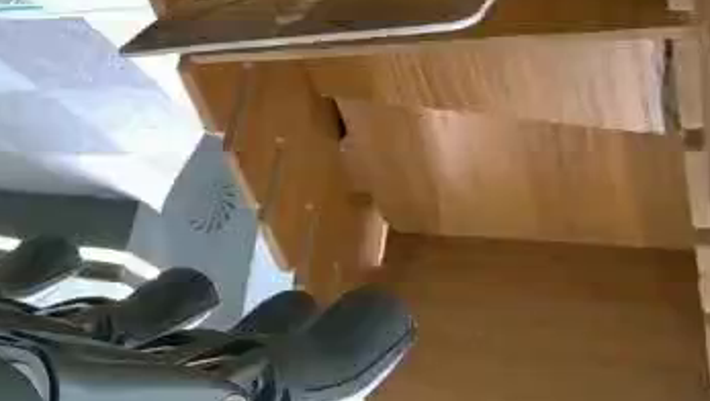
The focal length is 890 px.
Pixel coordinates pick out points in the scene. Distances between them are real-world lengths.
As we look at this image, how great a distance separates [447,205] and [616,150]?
55 millimetres

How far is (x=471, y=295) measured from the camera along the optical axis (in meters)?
0.280

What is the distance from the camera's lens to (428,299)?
283mm

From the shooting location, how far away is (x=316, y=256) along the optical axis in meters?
0.259

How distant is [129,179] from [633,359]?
118.29 inches

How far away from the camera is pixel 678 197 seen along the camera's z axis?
0.823ft

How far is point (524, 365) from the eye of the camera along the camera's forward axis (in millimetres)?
266

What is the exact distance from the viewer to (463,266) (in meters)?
0.285

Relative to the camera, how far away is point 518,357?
0.877 ft

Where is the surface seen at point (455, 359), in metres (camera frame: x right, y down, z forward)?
(0.027, 0.045, 0.273)

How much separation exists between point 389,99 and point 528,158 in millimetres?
44

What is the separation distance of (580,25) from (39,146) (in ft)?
9.954

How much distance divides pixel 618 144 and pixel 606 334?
0.054 metres

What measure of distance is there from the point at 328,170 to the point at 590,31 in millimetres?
116

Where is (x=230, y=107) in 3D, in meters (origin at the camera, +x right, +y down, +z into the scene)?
(-0.030, -0.023, 0.213)

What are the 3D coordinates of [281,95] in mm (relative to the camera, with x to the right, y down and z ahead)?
(-20, -28, 235)

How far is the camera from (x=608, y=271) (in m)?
0.270

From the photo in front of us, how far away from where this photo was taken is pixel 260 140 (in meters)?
0.227
